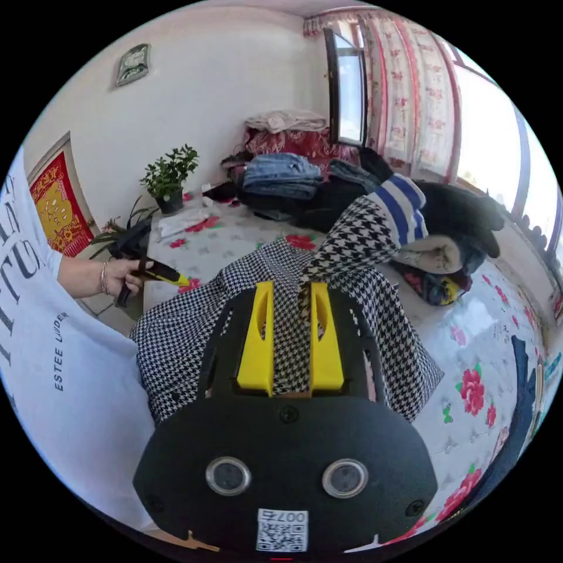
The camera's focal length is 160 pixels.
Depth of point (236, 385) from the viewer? Point (236, 385) sits about 6.0cm away.
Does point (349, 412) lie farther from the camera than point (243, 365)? No.
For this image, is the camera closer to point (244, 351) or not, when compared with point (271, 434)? No.
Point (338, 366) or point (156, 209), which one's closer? Going with point (338, 366).
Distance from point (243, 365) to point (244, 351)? Just about 0.7cm.
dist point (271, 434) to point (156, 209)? Roughly 141.0cm.
